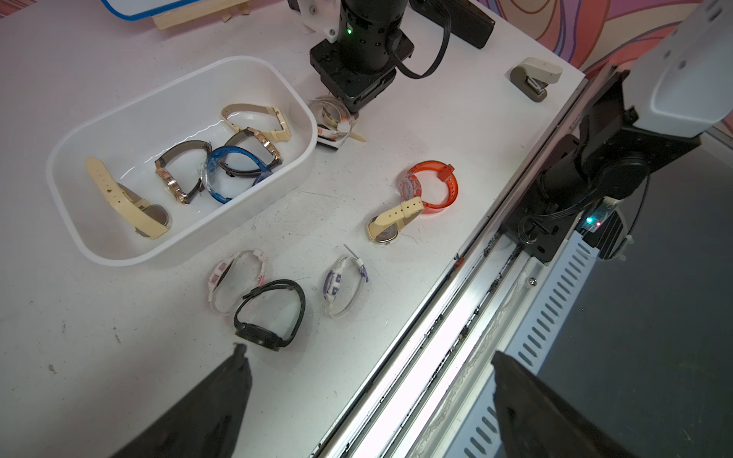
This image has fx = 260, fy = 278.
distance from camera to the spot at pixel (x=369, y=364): 271 millimetres
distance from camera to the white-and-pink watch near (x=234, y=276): 285 millimetres
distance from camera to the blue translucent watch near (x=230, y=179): 321 millimetres
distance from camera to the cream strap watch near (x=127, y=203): 252 millimetres
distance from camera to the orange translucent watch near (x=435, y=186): 347 millimetres
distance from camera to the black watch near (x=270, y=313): 277 millimetres
